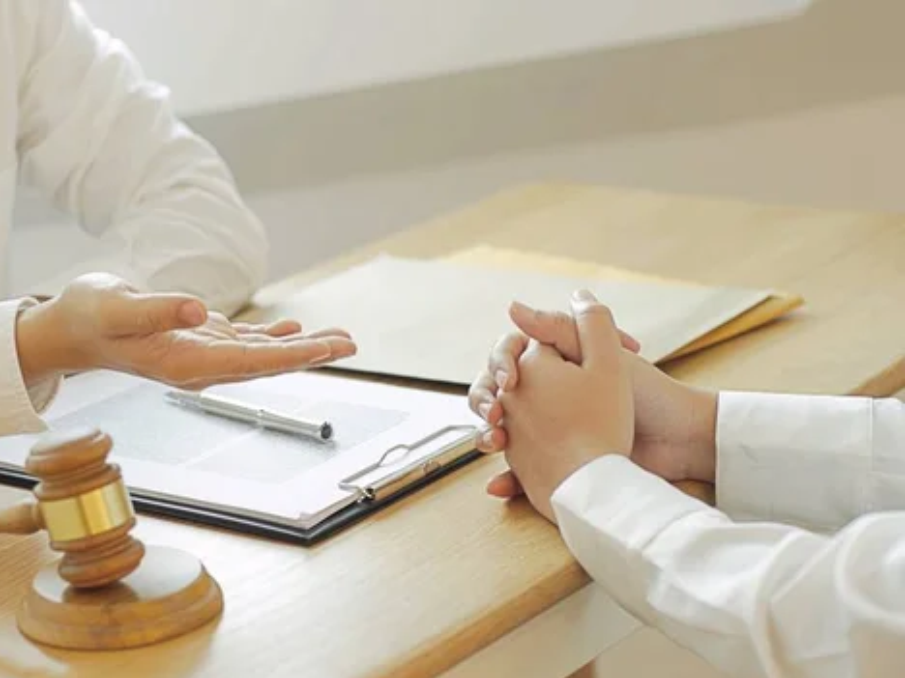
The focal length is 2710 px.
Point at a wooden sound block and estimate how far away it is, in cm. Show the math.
Pixel: (122, 605)
Opposite edges: (20, 622), (219, 590)
Apparent size = √((219 - 20)² + (622 - 590)²) = 202 px
True size ≈ 10.7 cm
Depth = focal length · true size / apparent size = 2710 · 10.7 / 202 = 143.5 cm
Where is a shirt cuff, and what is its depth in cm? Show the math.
Pixel: (617, 520)
Opposite edges: (615, 595), (619, 456)
Apparent size = √((619 - 615)² + (595 - 456)²) = 139 px
True size ≈ 7.7 cm
Depth = focal length · true size / apparent size = 2710 · 7.7 / 139 = 150.1 cm
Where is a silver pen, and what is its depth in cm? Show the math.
Pixel: (254, 414)
Opposite edges: (169, 393), (331, 433)
Apparent size = √((331 - 169)² + (433 - 393)²) = 167 px
True size ≈ 10.5 cm
Depth = focal length · true size / apparent size = 2710 · 10.5 / 167 = 170.4 cm
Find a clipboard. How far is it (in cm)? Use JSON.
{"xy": [362, 483], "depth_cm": 158.2}
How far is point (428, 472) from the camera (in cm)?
161.6
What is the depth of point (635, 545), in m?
1.478
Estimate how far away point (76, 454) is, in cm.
141.9
